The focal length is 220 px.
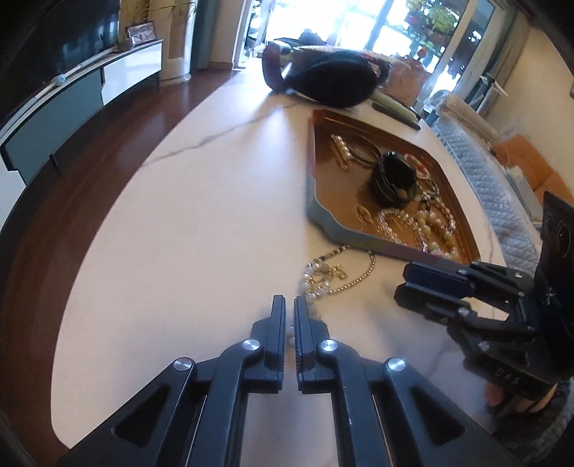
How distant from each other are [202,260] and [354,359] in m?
0.120

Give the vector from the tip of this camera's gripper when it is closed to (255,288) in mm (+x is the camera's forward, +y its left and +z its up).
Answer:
(18, 22, 4)

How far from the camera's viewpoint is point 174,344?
115mm

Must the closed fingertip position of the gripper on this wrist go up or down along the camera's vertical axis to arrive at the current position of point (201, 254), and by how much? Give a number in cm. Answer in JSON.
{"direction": "up", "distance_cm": 2.7}

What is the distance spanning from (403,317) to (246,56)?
271.1 cm

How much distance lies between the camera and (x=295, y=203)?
0.199 metres

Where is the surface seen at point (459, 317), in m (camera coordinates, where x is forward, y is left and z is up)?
(0.098, -0.104, -0.045)

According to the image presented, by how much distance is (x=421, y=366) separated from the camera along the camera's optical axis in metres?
0.141

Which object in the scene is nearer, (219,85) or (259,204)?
(259,204)

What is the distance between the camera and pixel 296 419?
10.6 centimetres

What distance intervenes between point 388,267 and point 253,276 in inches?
4.76

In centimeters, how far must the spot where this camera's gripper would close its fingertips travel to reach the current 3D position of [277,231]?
6.6

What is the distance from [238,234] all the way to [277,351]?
4.23 inches

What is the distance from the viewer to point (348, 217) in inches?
8.06

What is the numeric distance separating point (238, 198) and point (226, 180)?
25mm

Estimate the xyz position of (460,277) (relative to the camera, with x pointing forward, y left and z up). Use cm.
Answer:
(12.5, -12.8, -2.5)

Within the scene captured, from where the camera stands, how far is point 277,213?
188mm

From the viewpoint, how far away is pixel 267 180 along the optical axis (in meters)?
0.207

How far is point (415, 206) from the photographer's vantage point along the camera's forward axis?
25.5 cm

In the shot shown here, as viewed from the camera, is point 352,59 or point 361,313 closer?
point 361,313

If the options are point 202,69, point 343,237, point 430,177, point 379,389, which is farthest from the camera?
point 202,69

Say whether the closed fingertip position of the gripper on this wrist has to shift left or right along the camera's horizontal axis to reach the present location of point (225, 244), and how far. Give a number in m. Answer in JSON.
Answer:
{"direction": "left", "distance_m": 0.046}

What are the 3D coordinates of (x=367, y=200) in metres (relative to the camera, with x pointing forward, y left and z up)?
(0.228, -0.088, 0.046)

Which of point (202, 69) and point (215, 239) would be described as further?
point (202, 69)

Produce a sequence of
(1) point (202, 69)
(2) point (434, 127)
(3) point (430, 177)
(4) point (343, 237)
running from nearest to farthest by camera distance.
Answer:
(4) point (343, 237) < (3) point (430, 177) < (2) point (434, 127) < (1) point (202, 69)

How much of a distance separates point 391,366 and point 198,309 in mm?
116

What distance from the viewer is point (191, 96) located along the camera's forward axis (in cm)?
110.4
